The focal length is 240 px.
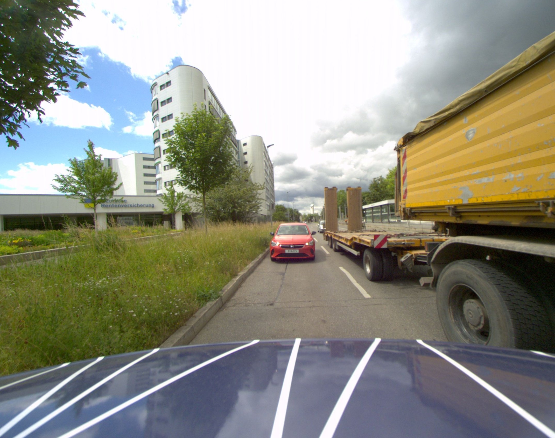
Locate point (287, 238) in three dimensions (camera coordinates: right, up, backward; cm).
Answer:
(46, -78, -938)

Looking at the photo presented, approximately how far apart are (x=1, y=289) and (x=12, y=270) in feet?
5.74

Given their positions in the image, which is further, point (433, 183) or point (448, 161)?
point (433, 183)

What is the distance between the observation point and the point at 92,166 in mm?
16946

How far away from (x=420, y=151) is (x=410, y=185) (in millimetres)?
499

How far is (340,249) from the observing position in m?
8.83

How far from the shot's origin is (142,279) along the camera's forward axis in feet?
17.7

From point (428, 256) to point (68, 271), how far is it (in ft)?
25.4

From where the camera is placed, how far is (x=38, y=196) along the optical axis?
32.7 metres

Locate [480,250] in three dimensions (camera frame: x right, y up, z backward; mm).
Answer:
(2485, -392, -2659)

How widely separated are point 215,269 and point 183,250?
1.08m

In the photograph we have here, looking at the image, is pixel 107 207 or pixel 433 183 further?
pixel 107 207

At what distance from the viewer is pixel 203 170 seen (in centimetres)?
1135

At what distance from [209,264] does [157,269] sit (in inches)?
46.3

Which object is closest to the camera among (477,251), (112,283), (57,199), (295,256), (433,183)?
(433,183)

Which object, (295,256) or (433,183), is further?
(295,256)

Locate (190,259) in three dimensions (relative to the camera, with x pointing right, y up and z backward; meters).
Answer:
(-2.37, -1.12, -6.77)

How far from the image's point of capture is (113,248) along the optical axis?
7022 mm

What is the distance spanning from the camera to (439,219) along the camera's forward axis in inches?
93.6

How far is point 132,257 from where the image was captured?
22.0 feet

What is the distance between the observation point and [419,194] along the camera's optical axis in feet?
9.31

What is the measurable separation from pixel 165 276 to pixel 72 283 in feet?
5.64

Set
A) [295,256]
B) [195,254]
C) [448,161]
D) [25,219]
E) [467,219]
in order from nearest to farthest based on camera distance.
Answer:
[467,219]
[448,161]
[195,254]
[295,256]
[25,219]
